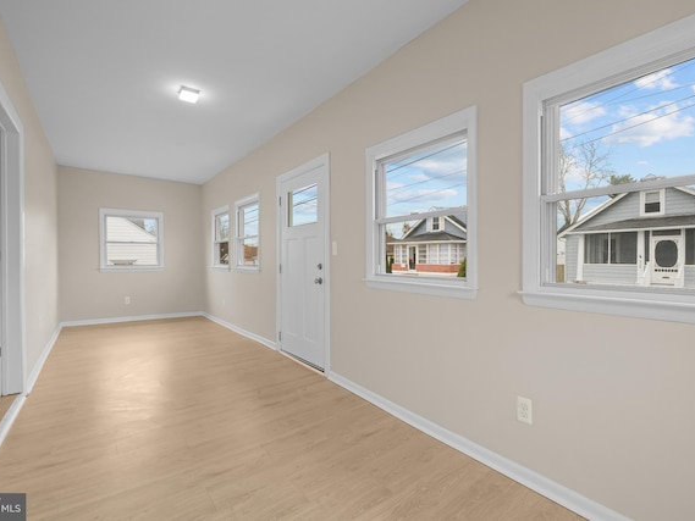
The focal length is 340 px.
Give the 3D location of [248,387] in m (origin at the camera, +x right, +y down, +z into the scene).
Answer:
(-0.90, 1.15, 3.03)

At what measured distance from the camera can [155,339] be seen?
469cm

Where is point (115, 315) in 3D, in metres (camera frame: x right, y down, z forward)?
(-4.22, 1.00, 5.98)

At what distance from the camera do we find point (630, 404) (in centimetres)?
151

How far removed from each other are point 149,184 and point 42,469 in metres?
5.60

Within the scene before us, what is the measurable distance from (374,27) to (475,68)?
774mm

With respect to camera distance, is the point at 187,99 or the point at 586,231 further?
the point at 187,99

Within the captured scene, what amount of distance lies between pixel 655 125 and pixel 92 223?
7164 millimetres

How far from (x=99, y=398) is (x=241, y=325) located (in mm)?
2495

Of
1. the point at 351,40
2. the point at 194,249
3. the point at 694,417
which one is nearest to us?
the point at 694,417

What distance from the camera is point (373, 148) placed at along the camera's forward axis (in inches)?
110

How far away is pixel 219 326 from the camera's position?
5.71 meters

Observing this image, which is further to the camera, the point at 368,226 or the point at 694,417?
the point at 368,226

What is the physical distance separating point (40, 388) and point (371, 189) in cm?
339

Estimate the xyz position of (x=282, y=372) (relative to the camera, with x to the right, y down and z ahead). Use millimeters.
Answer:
(-667, 1143, 3435)

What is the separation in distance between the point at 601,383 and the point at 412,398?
119 centimetres

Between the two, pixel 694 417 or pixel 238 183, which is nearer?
pixel 694 417

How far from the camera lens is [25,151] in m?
2.92

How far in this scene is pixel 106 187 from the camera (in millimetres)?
5881

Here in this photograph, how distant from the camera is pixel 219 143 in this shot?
4.50 meters

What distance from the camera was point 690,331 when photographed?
4.49ft

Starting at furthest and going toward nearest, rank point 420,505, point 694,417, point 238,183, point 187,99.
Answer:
point 238,183
point 187,99
point 420,505
point 694,417

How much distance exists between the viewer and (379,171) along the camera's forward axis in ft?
9.40
